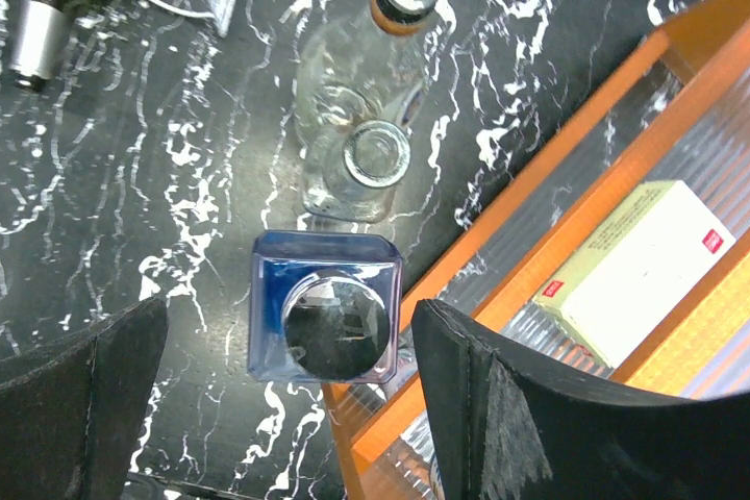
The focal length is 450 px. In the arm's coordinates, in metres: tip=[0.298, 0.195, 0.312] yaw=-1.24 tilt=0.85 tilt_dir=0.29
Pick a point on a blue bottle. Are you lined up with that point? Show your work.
Blue bottle: at (324, 313)
Where the gripper would land if lowered straight down: (290, 308)
Error right in the picture ≈ 0.011 m
Error up in the picture ≈ -0.002 m
Picture right, in the arm's axes = (cos(yaw), sin(yaw)) = (cos(-1.24), sin(-1.24)) = (0.325, -0.946)
Picture up, in the arm's axes = (-sin(yaw), cos(yaw)) = (0.946, 0.325)
Move = error right × picture right + error up × picture up = 0.011 × (0.325, -0.946) + (-0.002) × (0.946, 0.325) = (0.002, -0.011) m
New position = tip + move = (0.298, 0.195) + (0.002, -0.011) = (0.300, 0.184) m
Length of the move = √(0.002² + (-0.011)²) = 0.011 m
Lined up (within 0.02 m)? 0.011 < 0.02, so yes
